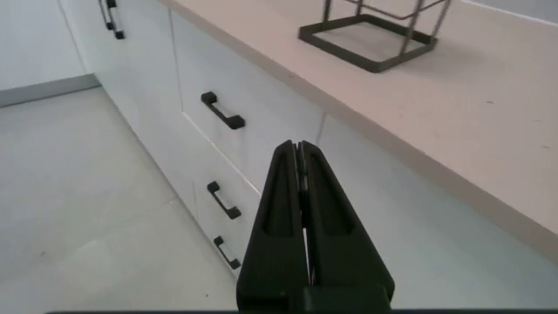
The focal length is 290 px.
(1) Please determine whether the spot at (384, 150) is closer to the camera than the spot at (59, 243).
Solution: Yep.
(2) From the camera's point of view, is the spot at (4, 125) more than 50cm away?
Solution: Yep.
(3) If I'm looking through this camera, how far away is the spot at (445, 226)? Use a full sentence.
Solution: The depth at the spot at (445, 226) is 23.4cm.
